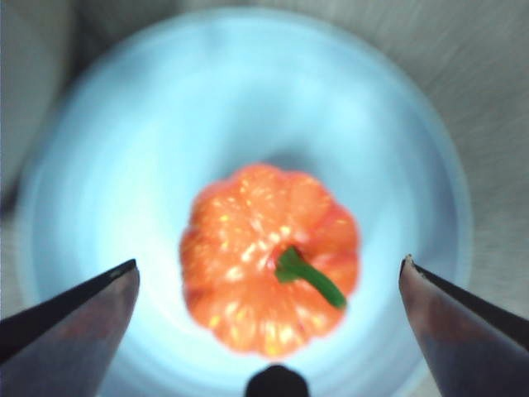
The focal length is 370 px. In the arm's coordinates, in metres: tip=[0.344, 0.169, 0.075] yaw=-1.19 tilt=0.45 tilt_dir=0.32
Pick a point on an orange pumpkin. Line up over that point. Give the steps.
Orange pumpkin: pixel (259, 308)
Where the gripper would land: (270, 268)
Error right in the picture ≈ -0.004 m
Error up in the picture ≈ -0.015 m
Picture right, in the arm's axes = (cos(yaw), sin(yaw)) = (cos(-1.19), sin(-1.19)) = (0.372, -0.928)
Picture up, in the arm's axes = (-sin(yaw), cos(yaw)) = (0.928, 0.372)
Move = error right × picture right + error up × picture up = -0.004 × (0.372, -0.928) + (-0.015) × (0.928, 0.372) = (-0.015, -0.002) m
Goal = tip + move = (0.344, 0.169) + (-0.015, -0.002) = (0.329, 0.167) m
Distance to move = √((-0.015)² + (-0.002)²) = 0.015 m
Lined up before the move (within 0.02 m)? 0.015 < 0.02, so yes
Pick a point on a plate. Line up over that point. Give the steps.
Plate: pixel (212, 93)
Where the gripper would land: (270, 268)
Error right in the picture ≈ -0.030 m
Error up in the picture ≈ 0.082 m
Picture right, in the arm's axes = (cos(yaw), sin(yaw)) = (cos(-1.19), sin(-1.19)) = (0.372, -0.928)
Picture up, in the arm's axes = (-sin(yaw), cos(yaw)) = (0.928, 0.372)
Move = error right × picture right + error up × picture up = -0.030 × (0.372, -0.928) + 0.082 × (0.928, 0.372) = (0.065, 0.058) m
Goal = tip + move = (0.344, 0.169) + (0.065, 0.058) = (0.409, 0.227) m
Distance to move = √(0.065² + 0.058²) = 0.087 m
Lined up before the move (within 0.02 m)? 0.087 ≥ 0.02, so no
